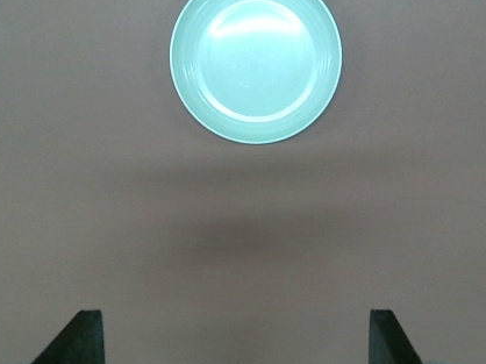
Q1. How far in front of the tool tip does the green plate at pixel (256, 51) sit along the gripper's pointing direction, ignoring sideways offset?
A1. ~383 mm

Q2. For the tool to point directly at the green plate, does it move up or down in the camera picture?
A2. Up

